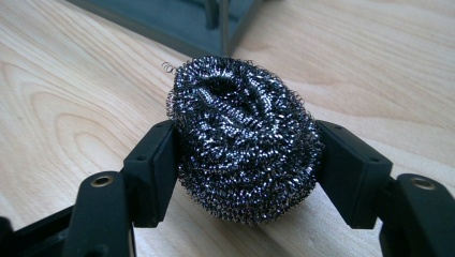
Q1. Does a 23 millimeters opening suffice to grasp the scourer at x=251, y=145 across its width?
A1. No

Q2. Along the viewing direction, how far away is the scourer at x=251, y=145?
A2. 7.3 centimeters, roughly.

